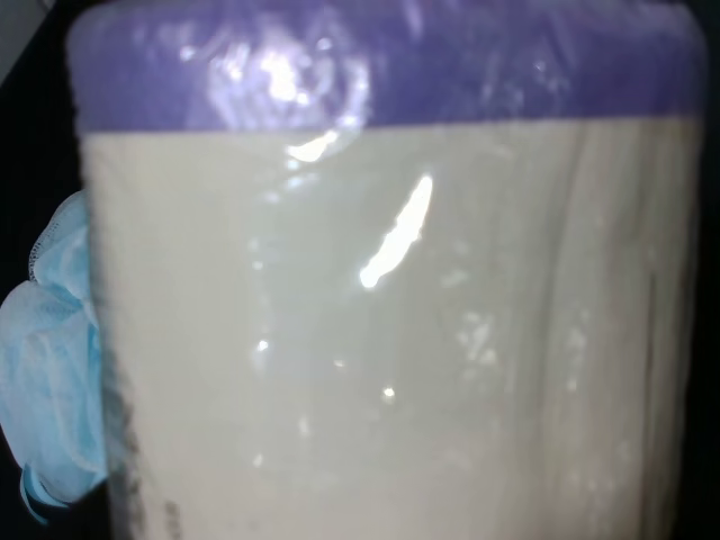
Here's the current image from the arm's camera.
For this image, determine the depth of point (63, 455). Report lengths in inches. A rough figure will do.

About 12 inches

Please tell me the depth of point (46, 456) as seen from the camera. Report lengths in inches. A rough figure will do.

About 12 inches

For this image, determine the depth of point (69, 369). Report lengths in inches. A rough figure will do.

About 11 inches

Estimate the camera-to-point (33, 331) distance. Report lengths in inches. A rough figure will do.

About 12 inches

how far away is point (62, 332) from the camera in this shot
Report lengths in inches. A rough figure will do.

About 11 inches

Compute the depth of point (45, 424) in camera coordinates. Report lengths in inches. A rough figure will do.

About 12 inches

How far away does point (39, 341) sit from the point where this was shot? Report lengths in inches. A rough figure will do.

About 11 inches

